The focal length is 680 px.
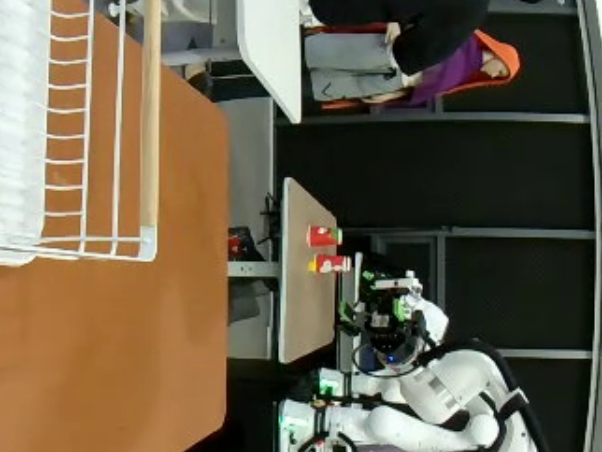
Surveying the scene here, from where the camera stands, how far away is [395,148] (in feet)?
16.271

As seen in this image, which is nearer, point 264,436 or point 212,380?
point 212,380

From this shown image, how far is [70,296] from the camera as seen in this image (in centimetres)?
68.1

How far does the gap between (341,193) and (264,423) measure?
3.139 metres

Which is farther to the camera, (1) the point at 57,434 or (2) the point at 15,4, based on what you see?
(1) the point at 57,434

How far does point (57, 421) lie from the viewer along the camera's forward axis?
2.110 ft

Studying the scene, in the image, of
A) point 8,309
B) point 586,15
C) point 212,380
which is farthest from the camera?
point 586,15

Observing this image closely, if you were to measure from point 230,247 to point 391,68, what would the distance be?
1.365 metres

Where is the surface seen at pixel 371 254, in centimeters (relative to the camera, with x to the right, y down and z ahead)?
(52.2, 20.8, 501.3)

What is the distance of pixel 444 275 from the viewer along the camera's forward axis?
4895 mm

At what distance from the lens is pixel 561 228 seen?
4.686 meters

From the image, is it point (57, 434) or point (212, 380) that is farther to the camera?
point (212, 380)

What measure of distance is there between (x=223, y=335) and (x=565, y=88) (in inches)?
165.93

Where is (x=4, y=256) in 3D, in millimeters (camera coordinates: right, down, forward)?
(-259, 24, 555)

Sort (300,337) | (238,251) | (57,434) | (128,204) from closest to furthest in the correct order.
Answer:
(57,434), (128,204), (300,337), (238,251)

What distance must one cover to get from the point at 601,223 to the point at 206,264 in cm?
418.0

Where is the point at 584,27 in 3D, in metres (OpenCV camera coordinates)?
(2.123, -1.479, 4.604)

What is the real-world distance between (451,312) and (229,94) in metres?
2.220

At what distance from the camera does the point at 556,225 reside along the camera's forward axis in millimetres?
4690

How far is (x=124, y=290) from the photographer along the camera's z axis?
81.5cm

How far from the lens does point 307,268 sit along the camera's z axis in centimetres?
241.6

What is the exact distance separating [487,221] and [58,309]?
4.452 metres

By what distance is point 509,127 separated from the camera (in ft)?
15.634
